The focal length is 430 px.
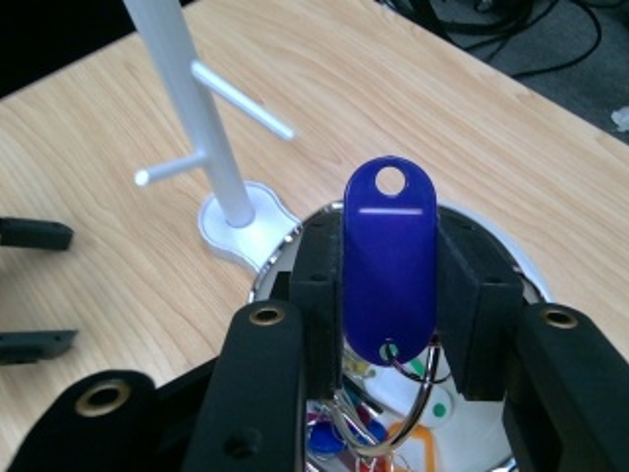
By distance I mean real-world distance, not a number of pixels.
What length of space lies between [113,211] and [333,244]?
11.41 inches

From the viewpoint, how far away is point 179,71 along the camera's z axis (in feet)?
0.633

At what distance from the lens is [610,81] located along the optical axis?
120.1cm

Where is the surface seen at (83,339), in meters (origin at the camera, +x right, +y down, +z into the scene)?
(-0.146, 0.066, 0.285)

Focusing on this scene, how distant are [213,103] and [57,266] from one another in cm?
18.4

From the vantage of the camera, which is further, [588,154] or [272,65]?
[272,65]

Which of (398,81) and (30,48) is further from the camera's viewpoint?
(30,48)

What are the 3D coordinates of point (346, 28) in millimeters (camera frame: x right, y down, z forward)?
(33, -204, 418)

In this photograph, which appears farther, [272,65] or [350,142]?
[272,65]

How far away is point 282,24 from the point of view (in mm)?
431

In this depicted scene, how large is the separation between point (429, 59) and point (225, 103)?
189 millimetres

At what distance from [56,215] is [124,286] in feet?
0.295

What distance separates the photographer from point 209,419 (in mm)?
53

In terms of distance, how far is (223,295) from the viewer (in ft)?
0.948

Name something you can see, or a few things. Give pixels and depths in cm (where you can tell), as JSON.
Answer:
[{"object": "shiny metal bowl", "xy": [527, 282]}, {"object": "metal ring", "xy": [400, 413]}, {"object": "blue key tag", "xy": [390, 260], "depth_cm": 10.3}]

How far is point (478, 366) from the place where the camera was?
7.7 cm

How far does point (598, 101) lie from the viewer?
3.836 feet

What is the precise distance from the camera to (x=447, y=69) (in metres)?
0.377
